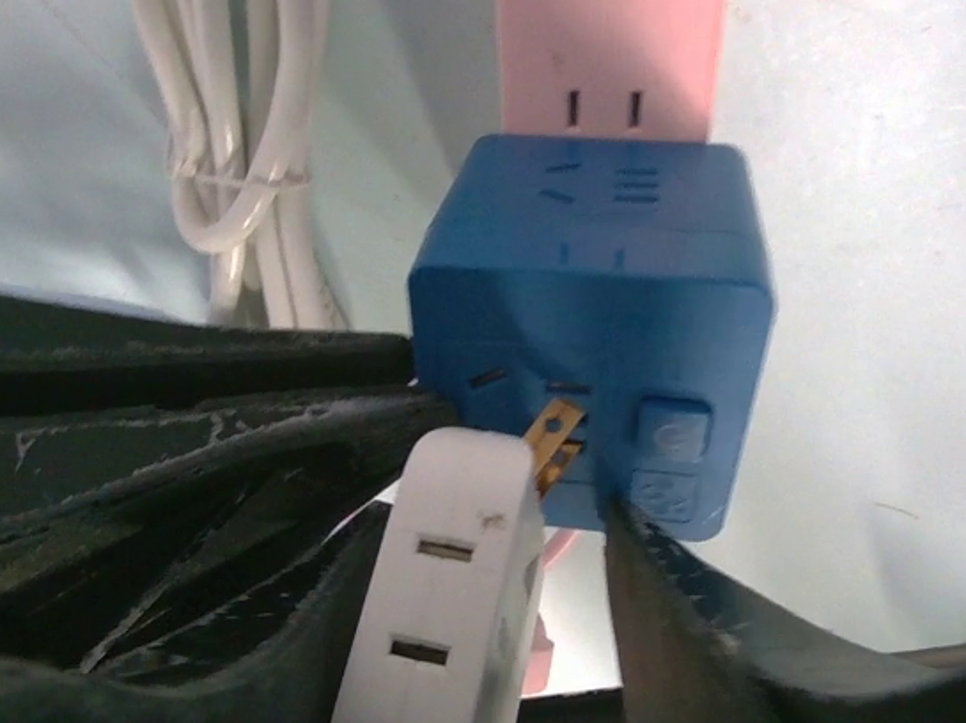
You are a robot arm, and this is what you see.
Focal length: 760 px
Input: If I crop a thin strip at a time from the right side, which of the white plug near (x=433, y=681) or the blue cube socket stays in the picture longer?
Output: The white plug
Input: If the image were rotated 90 degrees counterclockwise, would the blue cube socket be below or above the white plug?
Output: Above
Input: If the picture were mirrored top-to-bottom, would the blue cube socket then sit nearer the top edge than the white plug?
Output: No
Input: Moving your eyes downward from the top of the picture, which do you hit first: the blue cube socket or the white plug?
Output: The blue cube socket
